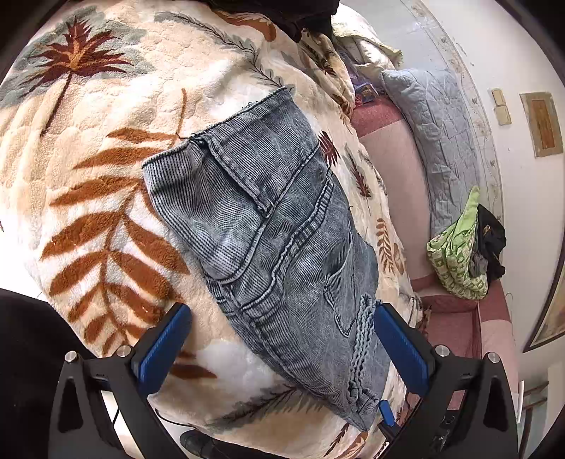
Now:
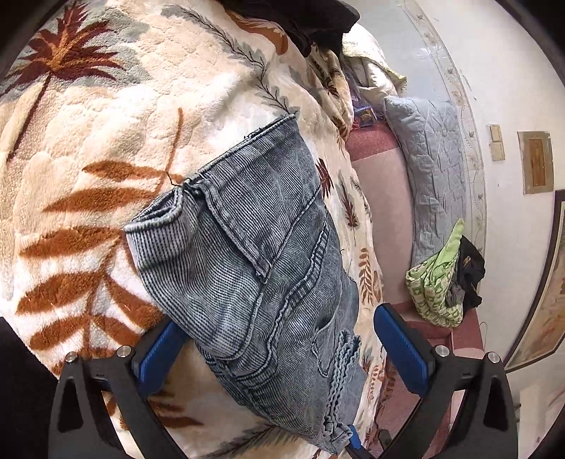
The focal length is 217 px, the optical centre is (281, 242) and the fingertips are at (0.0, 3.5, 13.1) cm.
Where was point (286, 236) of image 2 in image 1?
[288, 183]
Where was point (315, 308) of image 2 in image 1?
[322, 247]
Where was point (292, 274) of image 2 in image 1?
[296, 216]
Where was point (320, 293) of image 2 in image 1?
[326, 234]
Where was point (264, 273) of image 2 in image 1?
[265, 208]
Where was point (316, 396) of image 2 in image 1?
[337, 354]
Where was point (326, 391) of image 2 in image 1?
[348, 352]
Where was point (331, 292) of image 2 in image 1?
[338, 234]
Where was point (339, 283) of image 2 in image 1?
[347, 230]
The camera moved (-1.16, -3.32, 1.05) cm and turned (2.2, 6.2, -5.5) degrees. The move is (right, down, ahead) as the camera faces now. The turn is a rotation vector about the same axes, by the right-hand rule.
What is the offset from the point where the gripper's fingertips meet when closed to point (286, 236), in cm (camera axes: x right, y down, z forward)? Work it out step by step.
Match in image 1: (288, 183)
Lens distortion: small
Corrected for the turn = (288, 183) rotated by (-2.2, -6.2, 5.5) degrees = (270, 192)
Disparity in y = 192 − 236 = -44 px
Pixels from centre = 192 − 242 = -50 px
Depth = (focal length × move down − pixels from centre × move ahead) / disparity = (217 × (-3.32) − (-50) × 1.05) / (-44) = (-720.44 − (-52.5)) / (-44) = -667.94 / (-44) = 15.2 cm
Right of the camera = (x − centre x) × depth / focal length = (286 − 281) × 15.2 / 217 = 0.4 cm
Down from the camera = (y − centre y) × depth / focal length = (236 − 242) × 15.2 / 217 = -0.4 cm
From the fingertips = (right, down, depth) − fingertips = (0.4, -0.4, 15.2) − (0.0, 3.5, 13.1) = (0.4, -3.9, 2.1) cm
Would the fingertips close on that exact spot? no
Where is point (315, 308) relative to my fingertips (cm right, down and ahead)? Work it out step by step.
Match in image 1: (322, 247)
Lens distortion: small
Corrected for the turn = (322, 247) rotated by (-2.2, -6.2, 5.5) degrees = (297, 258)
Disparity in y = 258 − 308 = -50 px
Pixels from centre = 258 − 242 = 16 px
Depth = (focal length × move down − pixels from centre × move ahead) / disparity = (217 × (-3.32) − 16 × 1.05) / (-50) = (-720.44 − 16.8) / (-50) = -737.24 / (-50) = 14.7 cm
Right of the camera ≈ 2.4 cm
Down from the camera ≈ 4.6 cm
From the fingertips = (right, down, depth) − fingertips = (2.4, 4.6, 14.7) − (0.0, 3.5, 13.1) = (2.4, 1.1, 1.6) cm
Would the fingertips close on that exact spot? maybe
